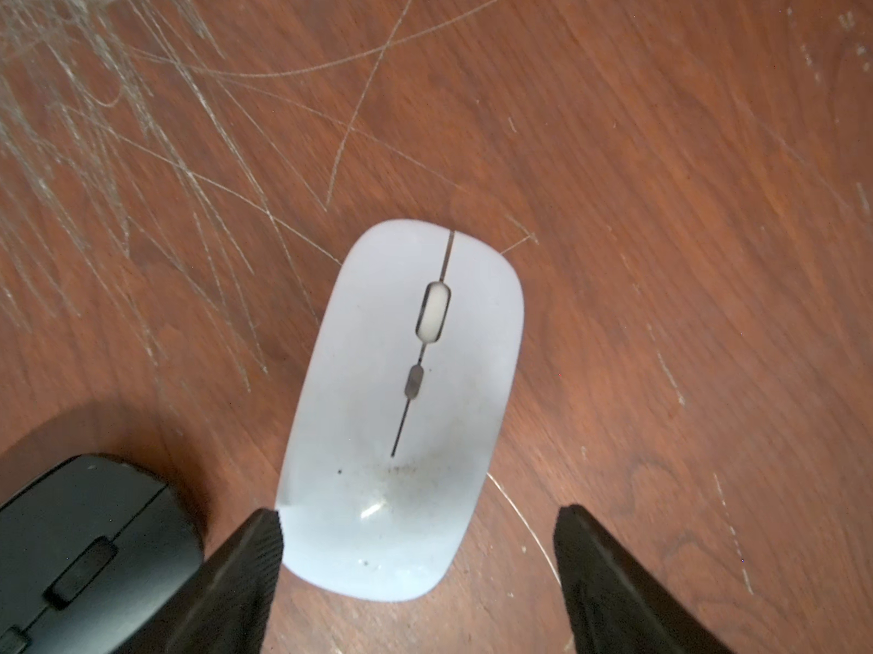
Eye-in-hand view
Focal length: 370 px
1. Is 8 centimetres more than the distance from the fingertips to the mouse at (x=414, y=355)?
Yep.
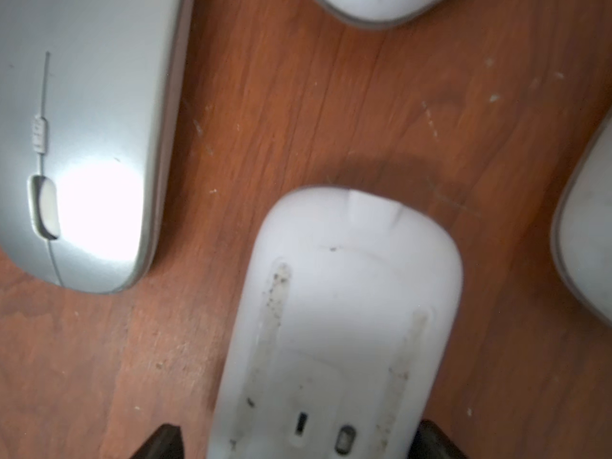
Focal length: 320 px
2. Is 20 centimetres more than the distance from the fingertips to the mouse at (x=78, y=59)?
Yep.
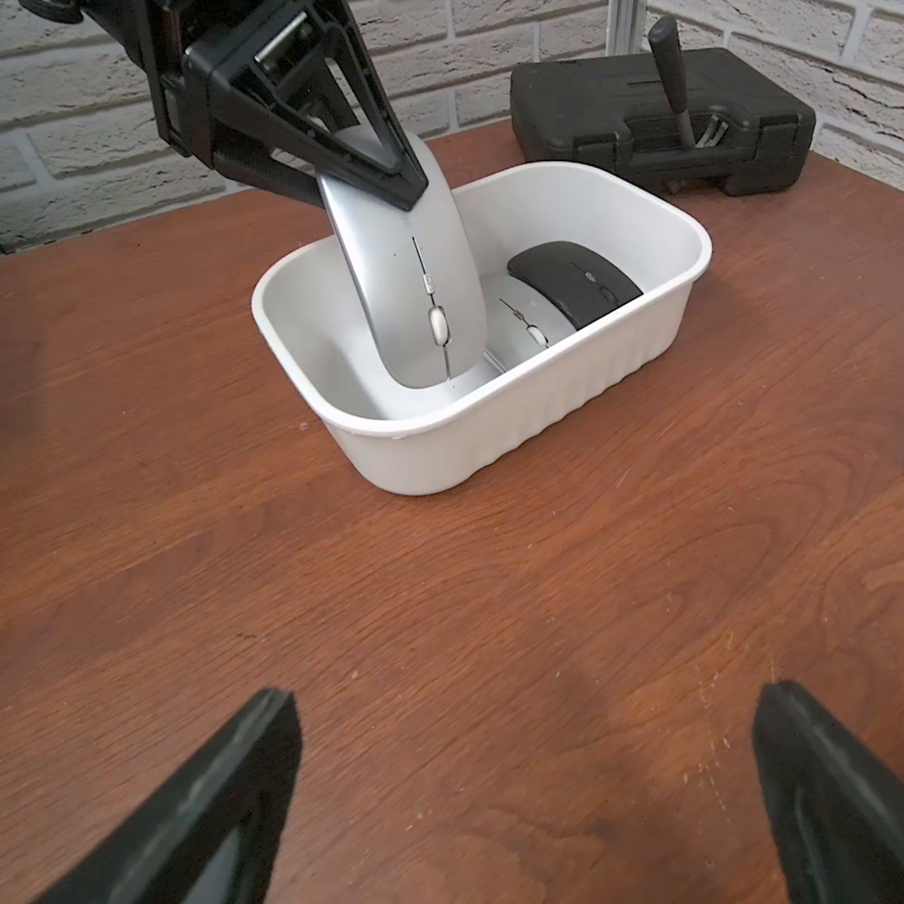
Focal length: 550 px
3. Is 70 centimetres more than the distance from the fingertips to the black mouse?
Yep.
